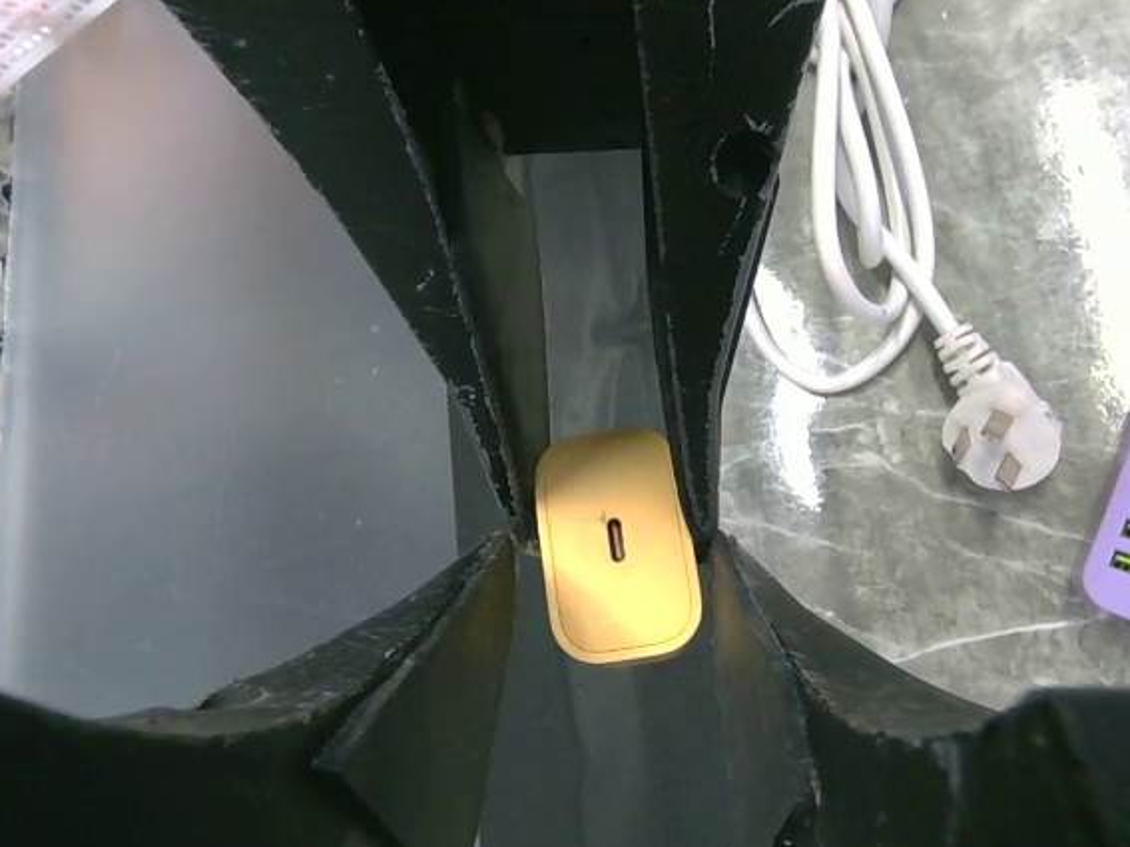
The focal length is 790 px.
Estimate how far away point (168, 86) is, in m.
0.506
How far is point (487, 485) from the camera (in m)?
0.351
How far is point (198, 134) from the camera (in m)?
0.484
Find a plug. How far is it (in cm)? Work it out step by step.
Position in the image: (1001, 435)
Edge pixels: (942, 365), (1039, 479)
Apparent size = sqrt((1039 - 942)^2 + (479 - 365)^2) = 150 px
Actual size ≈ 4.8 cm
Distance from the camera = focal length * actual size / apparent size = 790 * 4.8 / 150 = 25.3 cm
